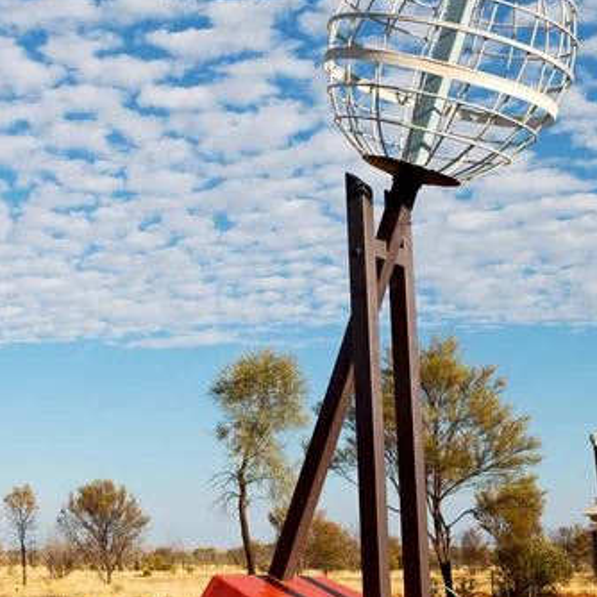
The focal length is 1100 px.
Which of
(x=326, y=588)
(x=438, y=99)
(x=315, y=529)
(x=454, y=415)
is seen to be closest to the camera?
(x=438, y=99)

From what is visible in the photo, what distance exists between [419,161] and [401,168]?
0.17 meters

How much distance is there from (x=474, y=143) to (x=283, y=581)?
12.3 feet

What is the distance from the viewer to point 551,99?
7.71 m

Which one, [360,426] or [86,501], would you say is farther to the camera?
[86,501]

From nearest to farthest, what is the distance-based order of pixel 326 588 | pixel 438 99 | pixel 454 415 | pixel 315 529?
1. pixel 438 99
2. pixel 326 588
3. pixel 454 415
4. pixel 315 529

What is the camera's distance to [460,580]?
38.7 m

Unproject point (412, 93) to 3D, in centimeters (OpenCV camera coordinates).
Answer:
(78, -141, 756)

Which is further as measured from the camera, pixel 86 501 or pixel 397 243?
pixel 86 501

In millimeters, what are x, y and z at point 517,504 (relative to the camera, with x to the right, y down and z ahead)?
(5626, 5303, 27882)

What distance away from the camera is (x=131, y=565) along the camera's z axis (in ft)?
200

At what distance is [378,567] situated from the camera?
774 centimetres

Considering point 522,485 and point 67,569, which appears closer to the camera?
point 522,485

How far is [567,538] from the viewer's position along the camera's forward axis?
194 ft

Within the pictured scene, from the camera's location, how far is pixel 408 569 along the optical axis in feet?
26.7

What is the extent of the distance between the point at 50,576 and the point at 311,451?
45.7 metres

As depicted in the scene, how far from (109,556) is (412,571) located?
4697cm

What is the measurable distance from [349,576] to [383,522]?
41249mm

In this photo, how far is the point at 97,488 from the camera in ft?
175

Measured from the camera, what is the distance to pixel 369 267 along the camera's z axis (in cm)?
815

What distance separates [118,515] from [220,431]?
2447cm

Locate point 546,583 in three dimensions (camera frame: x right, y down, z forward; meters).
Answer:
(6.56, 7.55, 28.68)

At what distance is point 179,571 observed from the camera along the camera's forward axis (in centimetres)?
5723
